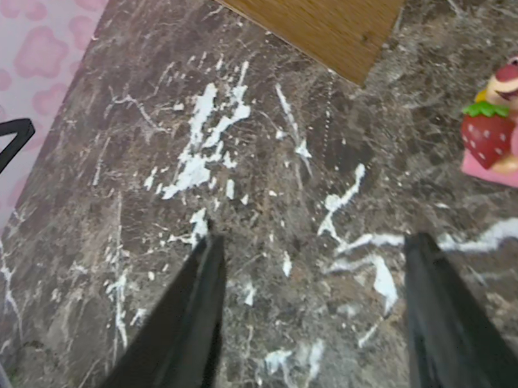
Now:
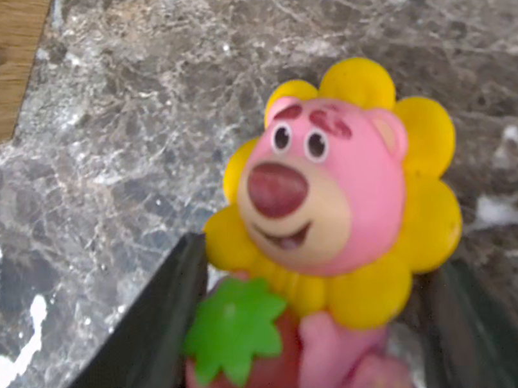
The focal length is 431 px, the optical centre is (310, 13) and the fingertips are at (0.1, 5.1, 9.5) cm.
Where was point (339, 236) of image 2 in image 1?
out of view
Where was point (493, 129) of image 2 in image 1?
out of view
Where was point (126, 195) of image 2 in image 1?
[420, 114]
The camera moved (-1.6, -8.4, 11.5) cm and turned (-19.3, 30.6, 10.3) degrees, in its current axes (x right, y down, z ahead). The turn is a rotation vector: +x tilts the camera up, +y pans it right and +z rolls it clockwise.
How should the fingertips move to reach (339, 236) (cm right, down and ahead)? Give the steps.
Same point in image 1: out of view, so can't triangulate
Depth by eye ~ 8.0 cm
Right of the camera ~ 0.5 cm
Down from the camera ~ 3.9 cm
Offset = (right, down, depth) - fingertips = (0.5, 3.9, 8.0) - (0.1, 5.1, 9.5) = (0.4, -1.2, -1.5) cm
Is that point where the fingertips would close? maybe
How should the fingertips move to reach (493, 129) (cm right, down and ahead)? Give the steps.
Same point in image 1: out of view, so can't triangulate
Depth by eye ~ 10.3 cm
Right of the camera ~ 4.4 cm
Down from the camera ~ 2.6 cm
Offset = (right, down, depth) - fingertips = (4.4, 2.6, 10.3) - (0.1, 5.1, 9.5) = (4.3, -2.5, 0.8) cm
Is that point where the fingertips would close? no
